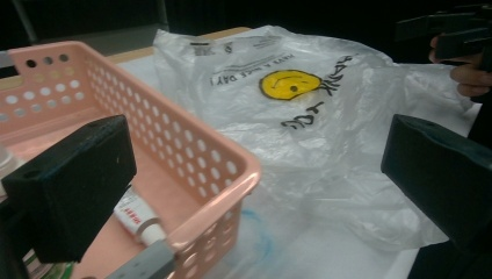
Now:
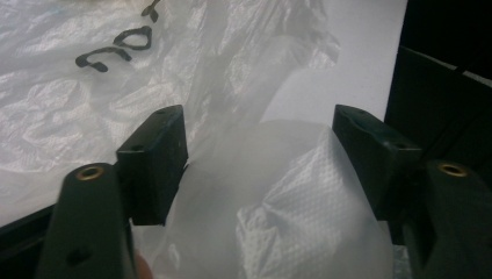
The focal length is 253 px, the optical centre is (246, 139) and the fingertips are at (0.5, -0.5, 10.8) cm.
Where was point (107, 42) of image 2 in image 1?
[291, 118]
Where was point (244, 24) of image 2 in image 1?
[366, 119]
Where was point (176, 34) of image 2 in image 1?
[327, 119]
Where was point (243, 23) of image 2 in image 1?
[365, 118]
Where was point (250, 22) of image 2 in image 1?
[367, 119]
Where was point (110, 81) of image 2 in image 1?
[297, 133]
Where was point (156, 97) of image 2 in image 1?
[318, 143]
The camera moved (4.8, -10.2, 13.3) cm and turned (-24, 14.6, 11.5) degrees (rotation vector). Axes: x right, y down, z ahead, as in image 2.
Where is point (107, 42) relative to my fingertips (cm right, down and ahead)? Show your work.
Match in image 1: (291, 118)
Lens distortion: small
With the camera's turn undone = (291, 118) rotated by (24, -14.6, -11.5) degrees = (210, -2)
Shift in x = 210 - 107 = 103 px
Pixels from centre = 210 - 246 = -36 px
Depth = (focal length * move right - pixels from centre * move ahead) / shift = (253 * 4.8 - (-36) * 13.3) / 103 = (1214.4 - (-478.8)) / 103 = 1693.2 / 103 = 16.4 cm
Right of the camera = (x - centre x) * depth / focal length = (107 - 246) * 16.4 / 253 = -9.0 cm
Down from the camera = (y - centre y) * depth / focal length = (42 - 139) * 16.4 / 253 = -6.3 cm
From the fingertips = (right, down, depth) - fingertips = (-9.0, -6.3, 16.4) - (0.5, -0.5, 10.8) = (-9.5, -5.8, 5.6) cm
Would the fingertips close on that exact spot? no
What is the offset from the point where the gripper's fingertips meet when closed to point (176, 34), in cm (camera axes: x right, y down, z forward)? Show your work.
Match in image 1: (327, 119)
Lens distortion: small
With the camera's turn undone = (327, 119) rotated by (24, -14.6, -11.5) degrees = (248, -6)
Shift in x = 248 - 176 = 72 px
Pixels from centre = 248 - 246 = 2 px
Depth = (focal length * move right - pixels from centre * move ahead) / shift = (253 * 4.8 - 2 * 13.3) / 72 = (1214.4 - 26.6) / 72 = 1187.8 / 72 = 16.5 cm
Right of the camera = (x - centre x) * depth / focal length = (176 - 246) * 16.5 / 253 = -4.6 cm
Down from the camera = (y - centre y) * depth / focal length = (34 - 139) * 16.5 / 253 = -6.8 cm
From the fingertips = (right, down, depth) - fingertips = (-4.6, -6.8, 16.5) - (0.5, -0.5, 10.8) = (-5.1, -6.3, 5.7) cm
Would the fingertips close on that exact spot? no
